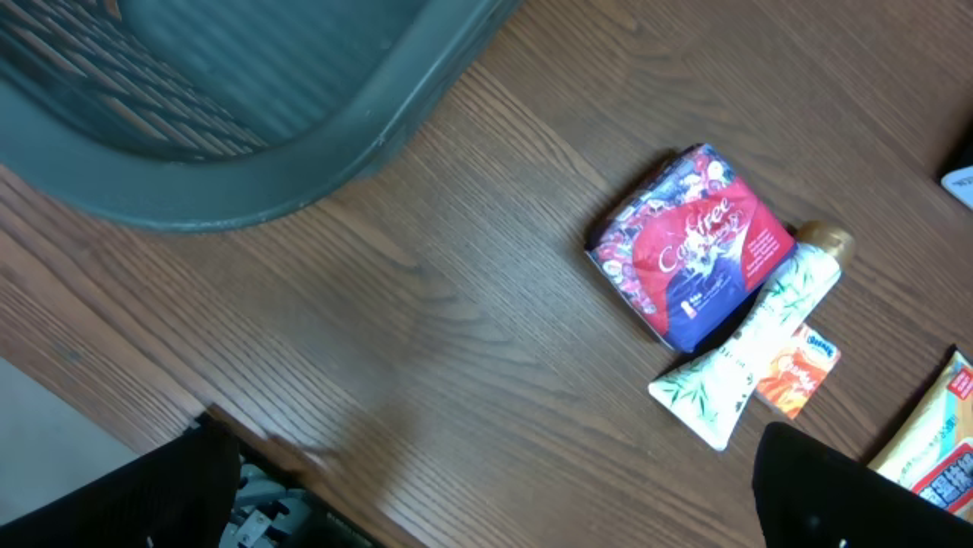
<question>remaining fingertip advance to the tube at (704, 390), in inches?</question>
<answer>9.9 in</answer>
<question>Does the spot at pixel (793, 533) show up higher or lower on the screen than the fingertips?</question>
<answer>lower</answer>
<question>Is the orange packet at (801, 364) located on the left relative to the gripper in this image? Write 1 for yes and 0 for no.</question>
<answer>0</answer>
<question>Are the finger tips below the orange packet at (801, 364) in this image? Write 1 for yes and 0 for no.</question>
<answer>1</answer>
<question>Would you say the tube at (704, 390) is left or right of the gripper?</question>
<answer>right</answer>
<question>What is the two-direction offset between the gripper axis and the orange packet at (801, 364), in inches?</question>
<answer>right by 10.7 in, down by 7.3 in</answer>
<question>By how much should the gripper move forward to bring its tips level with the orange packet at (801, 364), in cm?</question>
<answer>27.8 cm</answer>
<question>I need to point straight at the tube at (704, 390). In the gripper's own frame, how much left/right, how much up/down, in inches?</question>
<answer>right by 7.0 in, down by 7.5 in</answer>
